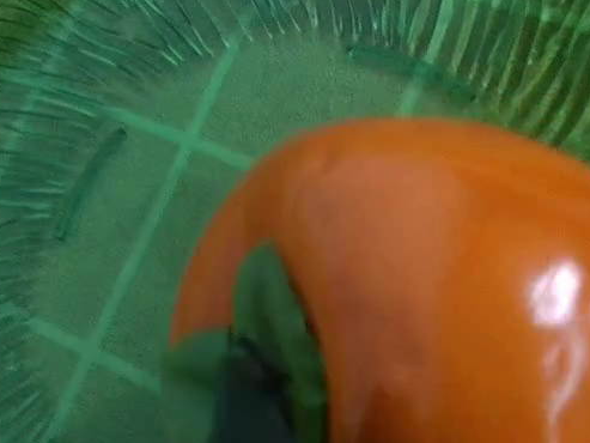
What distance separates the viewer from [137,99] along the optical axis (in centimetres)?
23.8

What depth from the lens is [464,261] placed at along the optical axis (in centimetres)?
11.7

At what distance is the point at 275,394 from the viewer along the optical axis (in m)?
0.107

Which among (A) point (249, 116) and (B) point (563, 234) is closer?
(B) point (563, 234)

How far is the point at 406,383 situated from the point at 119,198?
0.130m

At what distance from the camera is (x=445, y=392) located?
0.114 metres

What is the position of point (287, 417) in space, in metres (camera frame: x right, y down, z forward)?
(-0.001, 0.018, 0.104)

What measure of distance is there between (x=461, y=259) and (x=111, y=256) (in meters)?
0.126

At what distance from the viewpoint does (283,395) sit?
10.7 centimetres

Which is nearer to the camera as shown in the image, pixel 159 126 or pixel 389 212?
pixel 389 212

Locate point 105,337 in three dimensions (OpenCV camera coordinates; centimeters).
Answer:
(-3.9, 2.4, 22.4)

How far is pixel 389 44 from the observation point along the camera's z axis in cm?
22.9

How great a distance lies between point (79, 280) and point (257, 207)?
10.6 centimetres

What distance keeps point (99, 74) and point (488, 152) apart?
0.131 meters

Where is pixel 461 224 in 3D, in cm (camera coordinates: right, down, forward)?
(1.7, 0.0, 11.9)

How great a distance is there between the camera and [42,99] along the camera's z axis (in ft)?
0.780

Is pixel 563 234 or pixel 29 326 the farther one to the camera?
pixel 29 326

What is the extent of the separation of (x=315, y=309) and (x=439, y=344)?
1.4 centimetres

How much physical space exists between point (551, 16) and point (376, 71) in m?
0.035

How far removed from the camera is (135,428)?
218mm

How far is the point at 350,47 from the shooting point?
23.2 centimetres
